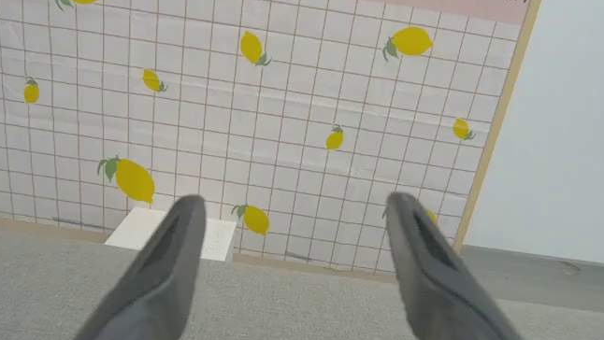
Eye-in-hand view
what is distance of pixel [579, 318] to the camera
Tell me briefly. The depth of pixel [579, 318] is 45.9 cm.
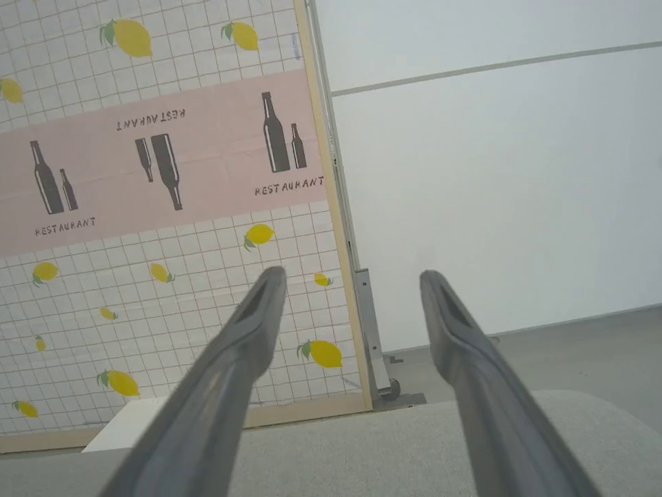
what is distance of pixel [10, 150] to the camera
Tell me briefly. The depth of pixel [10, 150] is 85.7 cm.
